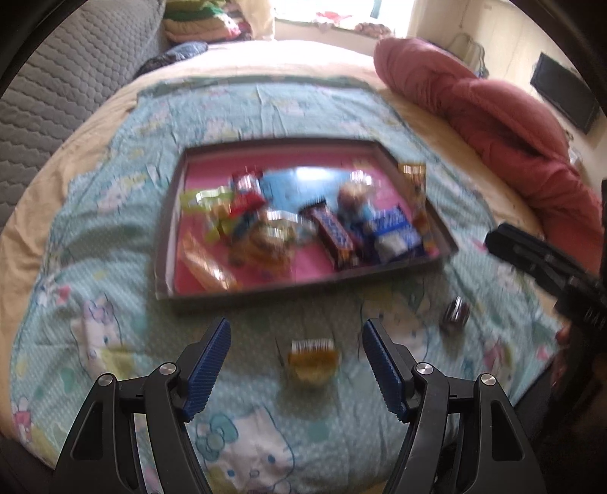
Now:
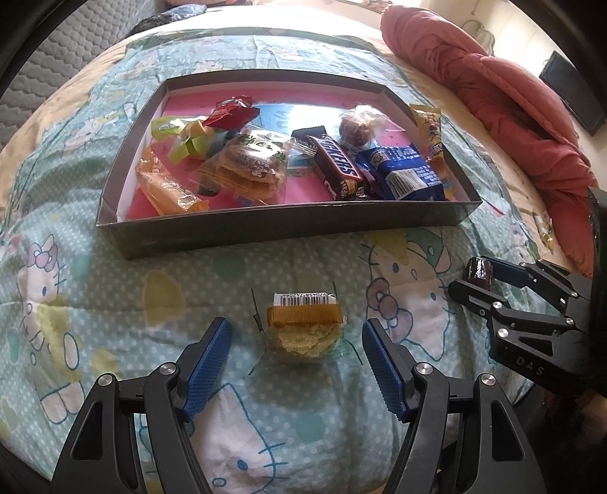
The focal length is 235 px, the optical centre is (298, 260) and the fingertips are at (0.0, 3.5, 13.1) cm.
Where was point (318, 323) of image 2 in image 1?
[322, 359]
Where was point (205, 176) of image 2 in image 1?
[233, 253]
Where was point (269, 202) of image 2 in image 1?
[284, 274]
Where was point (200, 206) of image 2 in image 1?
[237, 285]
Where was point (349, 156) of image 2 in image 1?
[345, 226]
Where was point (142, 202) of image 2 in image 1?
[186, 275]
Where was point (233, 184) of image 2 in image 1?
[256, 261]
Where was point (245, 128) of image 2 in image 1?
[261, 213]
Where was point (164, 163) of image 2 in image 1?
[199, 241]
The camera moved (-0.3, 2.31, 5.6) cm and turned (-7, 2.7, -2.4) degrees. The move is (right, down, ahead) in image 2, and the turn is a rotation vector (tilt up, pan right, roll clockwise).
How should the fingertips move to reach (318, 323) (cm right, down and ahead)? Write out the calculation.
Same point in image 1: (322, 359)
Lens distortion: too large to triangulate
Depth ≈ 10.8 cm
Right of the camera = (x − centre x) × depth / focal length = (318 − 298) × 10.8 / 235 = 0.9 cm
Down from the camera = (y − centre y) × depth / focal length = (323 − 260) × 10.8 / 235 = 2.9 cm
Offset = (right, down, depth) − fingertips = (0.9, 2.9, 10.8) − (0.0, 3.5, 13.1) = (0.9, -0.6, -2.3) cm
Would closing now pinch that exact spot? maybe
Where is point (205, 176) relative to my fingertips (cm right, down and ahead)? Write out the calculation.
Same point in image 1: (233, 253)
Lens distortion: too large to triangulate
Depth ≈ 13.6 cm
Right of the camera ≈ -6.0 cm
Down from the camera ≈ -5.4 cm
Offset = (right, down, depth) − fingertips = (-6.0, -5.4, 13.6) − (0.0, 3.5, 13.1) = (-6.0, -8.9, 0.5) cm
Would closing now pinch that exact spot? no
